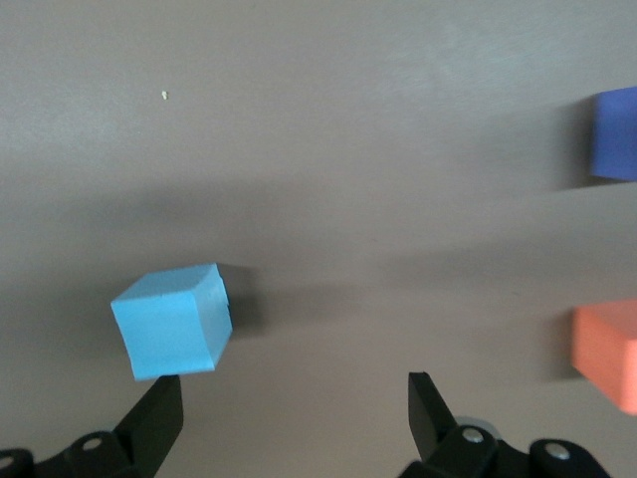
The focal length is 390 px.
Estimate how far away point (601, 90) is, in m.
0.27
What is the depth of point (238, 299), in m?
0.32
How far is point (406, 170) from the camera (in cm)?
28.8
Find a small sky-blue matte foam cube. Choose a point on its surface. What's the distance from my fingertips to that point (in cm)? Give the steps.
Where the fingertips would meet: at (295, 380), depth ~ 16.4 cm
Small sky-blue matte foam cube: at (173, 314), depth ~ 24.7 cm
Ahead = object depth - fingertip depth = 24.7 - 16.4 = 8.3 cm
Right of the fingertips ~ -8.4 cm
Down from the fingertips ~ -1.2 cm
Total distance = sqrt(ahead**2 + right**2 + down**2) = sqrt(8.3**2 + (-8.4)**2 + (-1.2)**2) = 11.9 cm
